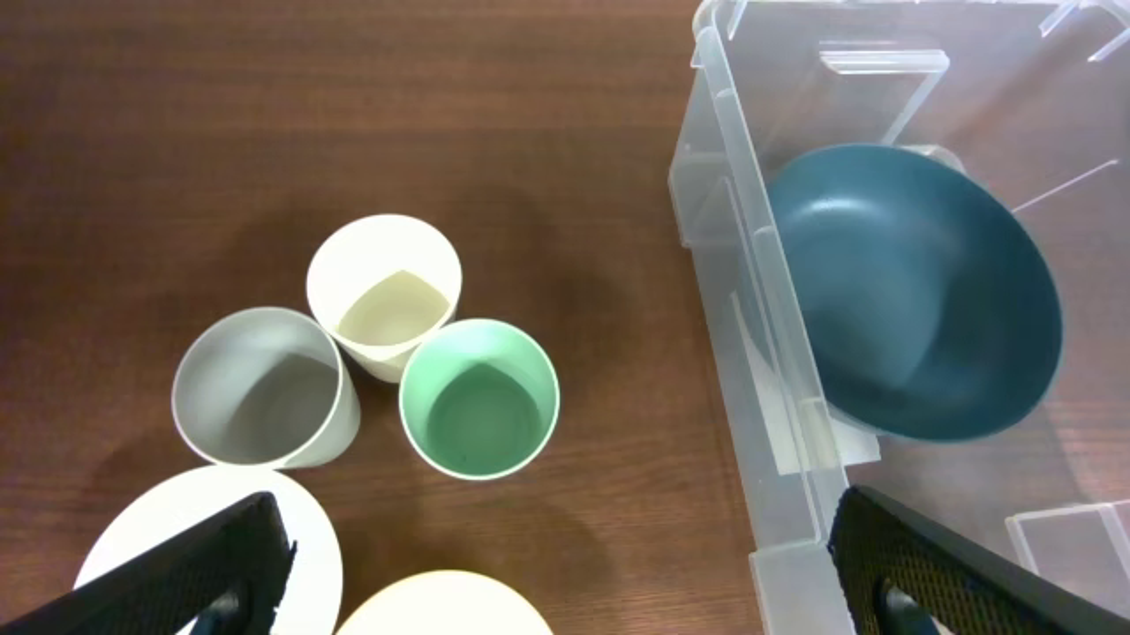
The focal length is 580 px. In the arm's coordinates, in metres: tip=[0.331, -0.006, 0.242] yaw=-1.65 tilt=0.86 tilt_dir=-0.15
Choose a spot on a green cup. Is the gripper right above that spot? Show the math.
Green cup: pixel (481, 394)
Spot straight below the gripper: (526, 550)
Offset right in the picture ~ -0.031 m
Offset up in the picture ~ 0.090 m
Picture right, in the arm's axes = (cos(yaw), sin(yaw)) = (cos(-1.65), sin(-1.65)) = (-0.079, -0.997)
Picture up, in the arm's axes = (-sin(yaw), cos(yaw)) = (0.997, -0.079)
Move = offset right * picture right + offset up * picture up = -0.031 * (-0.079, -0.997) + 0.090 * (0.997, -0.079) = (0.092, 0.024) m
Goal = tip + move = (0.331, -0.006) + (0.092, 0.024) = (0.423, 0.018) m
Length of the move = sqrt(0.092**2 + 0.024**2) = 0.095 m
Lined up (within 0.02 m)? 0.095 >= 0.02, so no
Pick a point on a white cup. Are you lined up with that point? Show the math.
White cup: pixel (385, 272)
Spot straight below the gripper: (526, 550)
Offset right in the picture ~ -0.090 m
Offset up in the picture ~ 0.152 m
Picture right, in the arm's axes = (cos(yaw), sin(yaw)) = (cos(-1.65), sin(-1.65)) = (-0.079, -0.997)
Picture up, in the arm's axes = (-sin(yaw), cos(yaw)) = (0.997, -0.079)
Move = offset right * picture right + offset up * picture up = -0.090 * (-0.079, -0.997) + 0.152 * (0.997, -0.079) = (0.159, 0.078) m
Goal = tip + move = (0.331, -0.006) + (0.159, 0.078) = (0.490, 0.072) m
Length of the move = sqrt(0.159**2 + 0.078**2) = 0.177 m
Lined up (within 0.02 m)? 0.177 >= 0.02, so no
